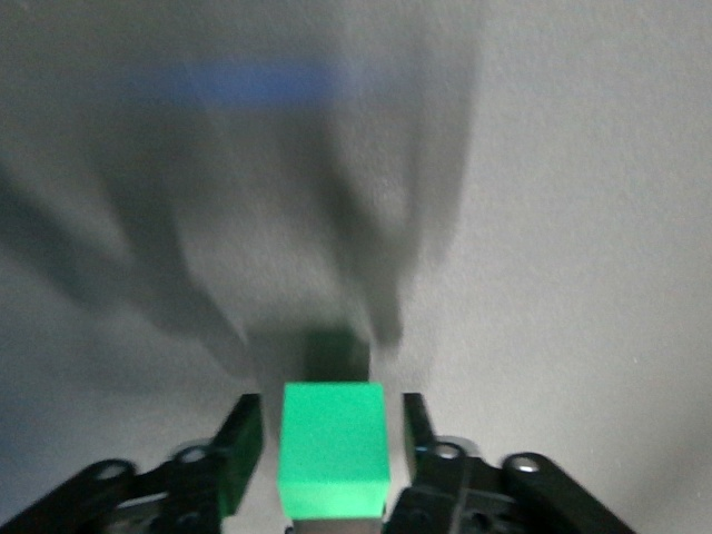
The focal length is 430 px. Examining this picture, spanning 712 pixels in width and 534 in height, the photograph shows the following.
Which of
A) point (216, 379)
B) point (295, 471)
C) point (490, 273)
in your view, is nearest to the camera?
point (295, 471)

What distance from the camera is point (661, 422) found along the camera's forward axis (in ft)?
0.692

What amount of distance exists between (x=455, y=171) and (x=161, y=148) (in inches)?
3.01

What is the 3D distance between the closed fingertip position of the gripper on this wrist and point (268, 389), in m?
0.030

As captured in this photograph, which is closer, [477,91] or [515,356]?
[477,91]

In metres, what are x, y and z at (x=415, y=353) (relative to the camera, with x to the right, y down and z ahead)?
(0.021, 0.031, 0.163)

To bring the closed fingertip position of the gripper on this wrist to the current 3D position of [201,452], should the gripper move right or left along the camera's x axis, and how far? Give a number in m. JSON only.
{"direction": "left", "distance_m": 0.033}

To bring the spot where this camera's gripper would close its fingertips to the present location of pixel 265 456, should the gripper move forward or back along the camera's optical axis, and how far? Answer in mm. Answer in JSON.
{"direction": "forward", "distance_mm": 32}

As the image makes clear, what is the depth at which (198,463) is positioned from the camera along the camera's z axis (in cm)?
11.2

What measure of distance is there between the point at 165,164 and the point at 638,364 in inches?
7.59

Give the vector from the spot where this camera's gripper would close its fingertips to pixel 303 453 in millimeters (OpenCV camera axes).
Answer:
(-5, -12, -45)

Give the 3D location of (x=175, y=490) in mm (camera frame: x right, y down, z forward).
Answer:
(-41, 49, 96)

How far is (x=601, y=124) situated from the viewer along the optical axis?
0.370 feet

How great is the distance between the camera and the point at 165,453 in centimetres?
19.0

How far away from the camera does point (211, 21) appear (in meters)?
0.091

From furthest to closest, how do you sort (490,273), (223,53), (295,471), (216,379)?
(216,379), (490,273), (295,471), (223,53)

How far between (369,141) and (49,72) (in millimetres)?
74

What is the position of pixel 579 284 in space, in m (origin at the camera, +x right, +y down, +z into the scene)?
(0.076, 0.004, 0.148)

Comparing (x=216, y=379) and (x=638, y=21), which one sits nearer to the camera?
(x=638, y=21)

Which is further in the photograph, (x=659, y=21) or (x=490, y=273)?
(x=490, y=273)

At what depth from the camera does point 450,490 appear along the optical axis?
0.312 ft

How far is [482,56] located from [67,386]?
17.5 centimetres

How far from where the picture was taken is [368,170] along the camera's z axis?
0.115 meters

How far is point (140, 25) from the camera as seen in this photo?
90 mm

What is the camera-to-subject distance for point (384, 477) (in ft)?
0.384

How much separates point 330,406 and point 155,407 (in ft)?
0.274

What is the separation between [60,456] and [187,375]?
0.267ft
